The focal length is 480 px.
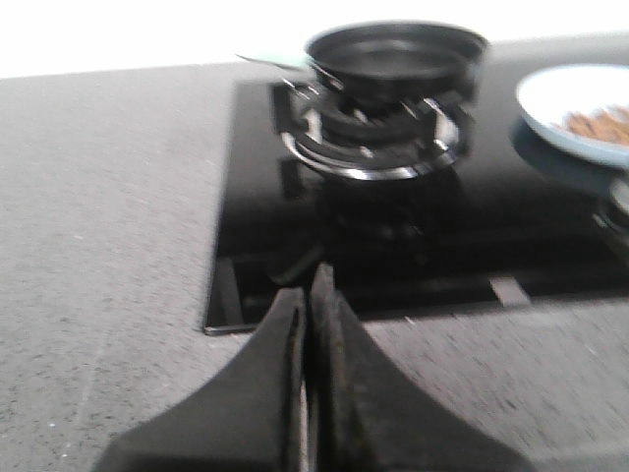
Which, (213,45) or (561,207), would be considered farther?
(213,45)

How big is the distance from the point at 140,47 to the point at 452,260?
56.5 cm

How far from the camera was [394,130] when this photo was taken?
16.92 inches

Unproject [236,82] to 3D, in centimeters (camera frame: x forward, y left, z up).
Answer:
(64.3, 10.5, 17.6)

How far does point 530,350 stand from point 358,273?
11.2 cm

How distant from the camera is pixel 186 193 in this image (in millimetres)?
426

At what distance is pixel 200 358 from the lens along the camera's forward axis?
28.0cm

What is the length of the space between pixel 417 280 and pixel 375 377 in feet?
0.807

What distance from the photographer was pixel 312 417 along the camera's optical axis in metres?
0.103

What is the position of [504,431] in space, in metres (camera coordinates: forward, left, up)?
(0.235, -0.092, -0.105)

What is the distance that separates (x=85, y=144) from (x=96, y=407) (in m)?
0.341

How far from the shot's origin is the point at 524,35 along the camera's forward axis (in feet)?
2.405

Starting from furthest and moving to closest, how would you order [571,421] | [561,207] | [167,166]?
1. [167,166]
2. [561,207]
3. [571,421]

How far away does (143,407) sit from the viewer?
0.843 ft

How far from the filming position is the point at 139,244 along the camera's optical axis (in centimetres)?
37.2

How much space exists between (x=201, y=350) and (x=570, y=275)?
0.237 metres

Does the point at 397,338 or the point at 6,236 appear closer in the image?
the point at 397,338

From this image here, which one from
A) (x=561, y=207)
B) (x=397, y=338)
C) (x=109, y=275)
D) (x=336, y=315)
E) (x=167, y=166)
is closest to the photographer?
(x=336, y=315)

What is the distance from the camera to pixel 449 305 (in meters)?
0.299

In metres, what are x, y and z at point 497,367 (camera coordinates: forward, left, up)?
(0.264, -0.099, -0.083)

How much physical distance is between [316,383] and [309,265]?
0.761 feet

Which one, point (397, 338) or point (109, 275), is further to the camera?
point (109, 275)

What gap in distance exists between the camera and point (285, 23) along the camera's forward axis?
69.1cm
